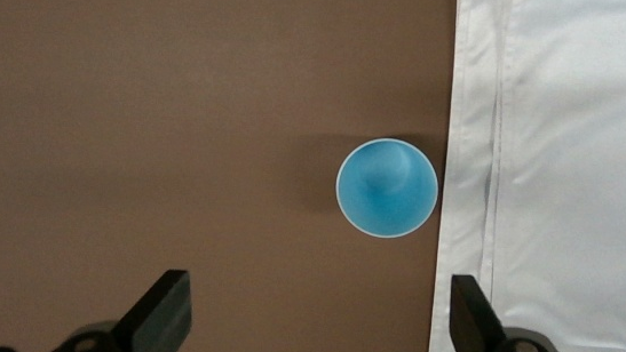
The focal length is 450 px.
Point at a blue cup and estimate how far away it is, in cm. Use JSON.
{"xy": [387, 178], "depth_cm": 41.8}
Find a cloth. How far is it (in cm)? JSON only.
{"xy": [578, 193], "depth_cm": 41.2}
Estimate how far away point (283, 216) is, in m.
0.425
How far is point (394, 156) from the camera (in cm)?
41.4
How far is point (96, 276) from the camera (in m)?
0.434
